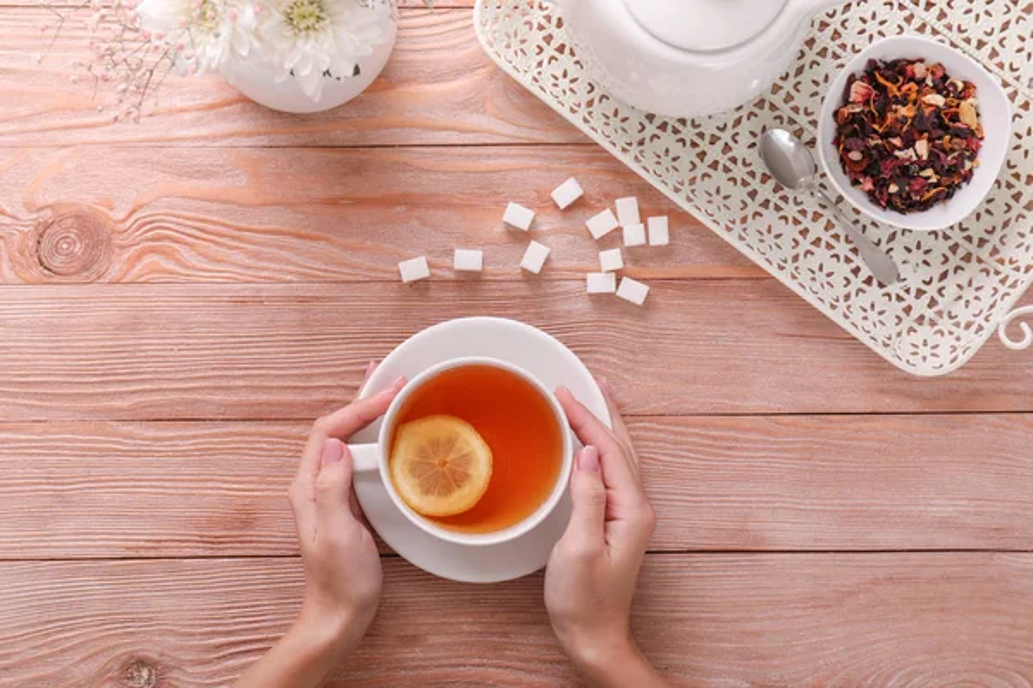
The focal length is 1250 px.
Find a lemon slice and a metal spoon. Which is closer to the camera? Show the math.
Lemon slice: at (439, 465), depth ~ 65.8 cm
Metal spoon: at (806, 179), depth ~ 74.1 cm
Comparison: 65.8 < 74.1
Answer: lemon slice
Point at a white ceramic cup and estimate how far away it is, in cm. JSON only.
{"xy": [379, 456], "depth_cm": 63.9}
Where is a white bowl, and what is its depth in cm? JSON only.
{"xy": [987, 116], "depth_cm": 72.9}
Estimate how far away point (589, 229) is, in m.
0.770
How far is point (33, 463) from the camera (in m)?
0.770
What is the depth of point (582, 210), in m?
0.775
